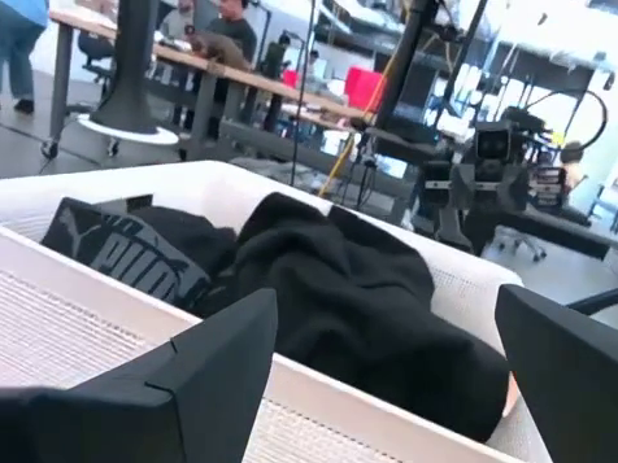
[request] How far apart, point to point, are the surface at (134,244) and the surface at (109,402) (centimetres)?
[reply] About 24.1 centimetres.
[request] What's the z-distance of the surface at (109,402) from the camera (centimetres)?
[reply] About 5.0 centimetres.
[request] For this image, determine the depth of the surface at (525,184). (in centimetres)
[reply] About 49.5 centimetres.
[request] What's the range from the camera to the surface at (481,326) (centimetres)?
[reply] About 42.3 centimetres.
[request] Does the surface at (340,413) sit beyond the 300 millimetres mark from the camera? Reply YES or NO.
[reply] NO.
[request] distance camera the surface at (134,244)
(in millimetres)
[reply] About 275 millimetres.
